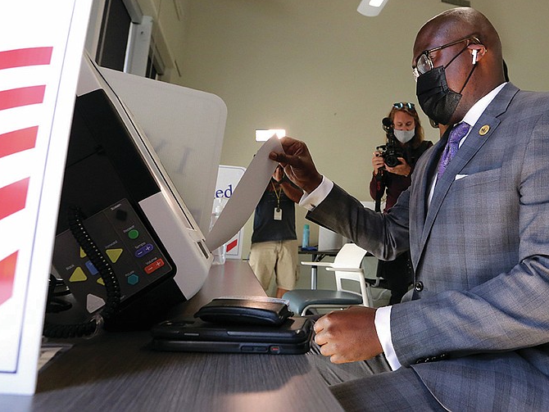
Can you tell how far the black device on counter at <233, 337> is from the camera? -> 41.6 centimeters
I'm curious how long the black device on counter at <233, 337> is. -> 14.0 centimeters
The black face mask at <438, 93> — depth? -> 94.0 centimeters
